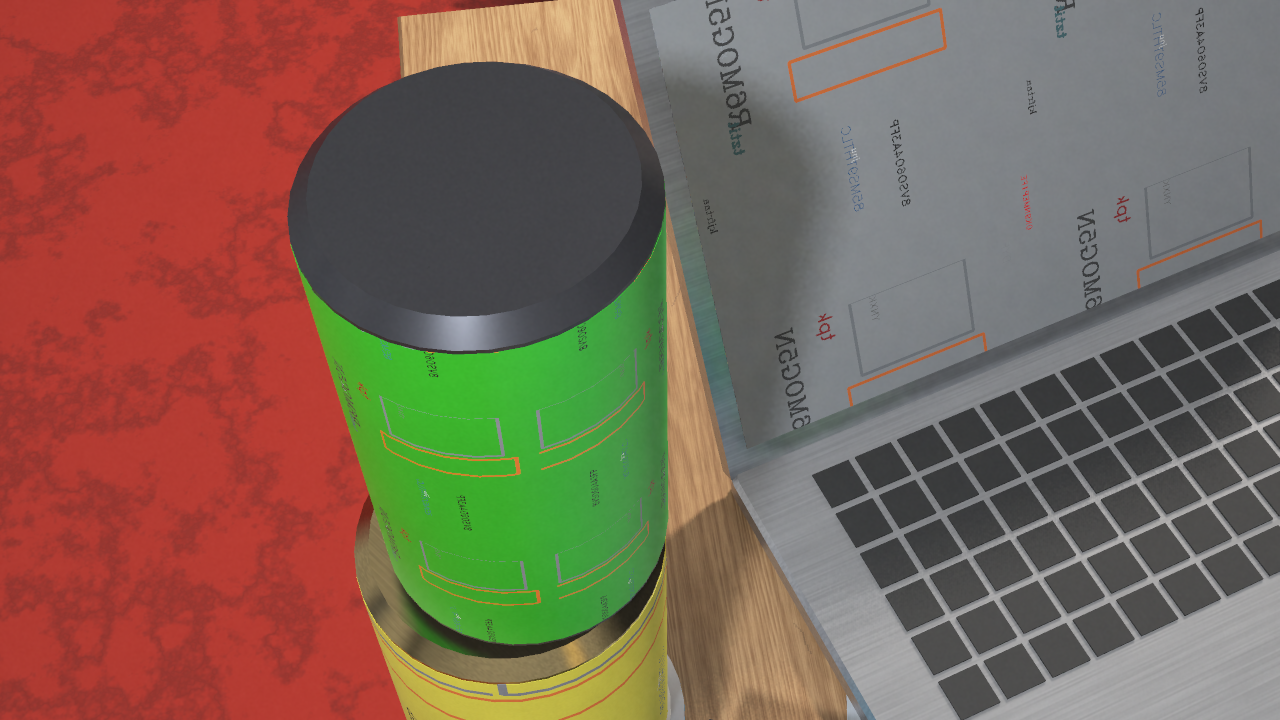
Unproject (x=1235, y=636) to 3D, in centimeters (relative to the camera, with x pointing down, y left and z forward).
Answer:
(10.1, -21.7, 57.8)

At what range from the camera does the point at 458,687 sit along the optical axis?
0.362 meters

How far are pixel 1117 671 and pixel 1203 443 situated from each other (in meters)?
0.107

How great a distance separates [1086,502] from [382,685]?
2.835 ft

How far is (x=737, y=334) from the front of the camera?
0.596 metres

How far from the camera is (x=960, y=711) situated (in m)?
0.563

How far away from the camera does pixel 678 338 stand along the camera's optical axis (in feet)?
2.214

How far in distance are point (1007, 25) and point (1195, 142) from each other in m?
0.109

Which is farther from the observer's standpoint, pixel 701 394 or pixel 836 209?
pixel 701 394

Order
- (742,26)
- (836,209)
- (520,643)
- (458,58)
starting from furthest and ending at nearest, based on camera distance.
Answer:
(458,58) > (836,209) > (742,26) > (520,643)

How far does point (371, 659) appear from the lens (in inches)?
53.66

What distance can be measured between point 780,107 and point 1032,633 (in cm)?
21.2

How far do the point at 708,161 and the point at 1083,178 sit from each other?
0.163 metres

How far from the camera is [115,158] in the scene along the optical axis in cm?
169.7

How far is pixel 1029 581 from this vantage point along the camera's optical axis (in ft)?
1.943

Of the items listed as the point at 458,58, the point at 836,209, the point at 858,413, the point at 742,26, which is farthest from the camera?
the point at 458,58

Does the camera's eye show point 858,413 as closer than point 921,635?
No

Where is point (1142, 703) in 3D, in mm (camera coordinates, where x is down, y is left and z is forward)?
(122, -178, 564)

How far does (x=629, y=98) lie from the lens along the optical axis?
755 mm

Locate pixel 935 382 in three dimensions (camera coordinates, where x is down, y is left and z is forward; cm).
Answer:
(0.9, -11.9, 63.9)

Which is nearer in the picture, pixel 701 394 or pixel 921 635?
pixel 921 635

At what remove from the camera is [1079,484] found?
61.4 cm

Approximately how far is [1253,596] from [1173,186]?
0.168 metres
